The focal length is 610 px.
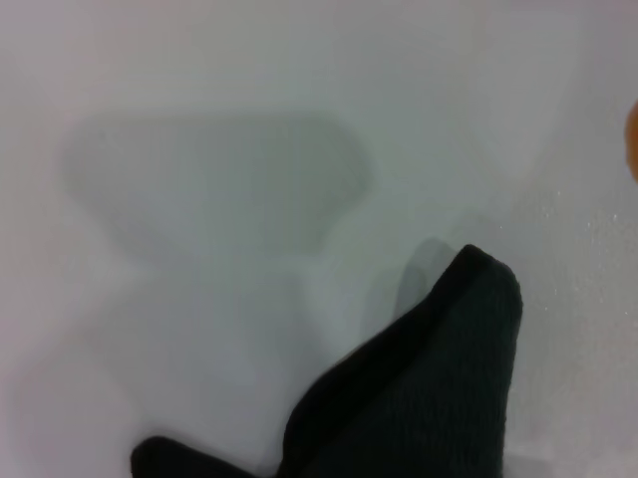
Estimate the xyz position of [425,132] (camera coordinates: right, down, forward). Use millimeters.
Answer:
(42, -41, 229)

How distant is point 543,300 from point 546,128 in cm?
6.5

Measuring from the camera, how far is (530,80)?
234mm

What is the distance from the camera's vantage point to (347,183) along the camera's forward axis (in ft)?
0.74

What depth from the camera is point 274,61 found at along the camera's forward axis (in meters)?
0.23

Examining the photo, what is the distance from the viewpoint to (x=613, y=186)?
9.14 inches

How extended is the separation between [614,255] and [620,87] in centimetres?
6.6

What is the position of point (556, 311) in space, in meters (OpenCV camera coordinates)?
(0.090, 0.026, 0.226)

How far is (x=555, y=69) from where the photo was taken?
23.6cm

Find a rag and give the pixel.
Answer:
[429, 388]

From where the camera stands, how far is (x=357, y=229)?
0.22 m

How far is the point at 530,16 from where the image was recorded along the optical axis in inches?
9.35

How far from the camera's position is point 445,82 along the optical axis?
0.23m

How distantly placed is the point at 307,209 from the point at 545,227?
0.294 feet

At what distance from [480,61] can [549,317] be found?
0.10 meters
